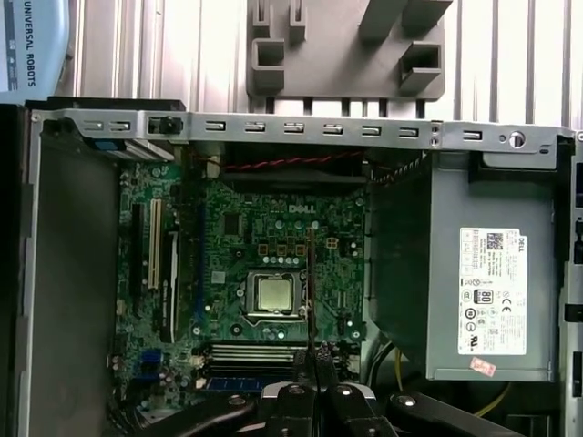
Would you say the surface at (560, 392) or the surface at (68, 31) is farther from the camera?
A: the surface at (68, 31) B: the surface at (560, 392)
A
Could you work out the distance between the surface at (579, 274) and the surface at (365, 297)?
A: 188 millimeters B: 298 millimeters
A
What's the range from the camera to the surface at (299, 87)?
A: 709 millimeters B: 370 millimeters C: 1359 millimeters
B
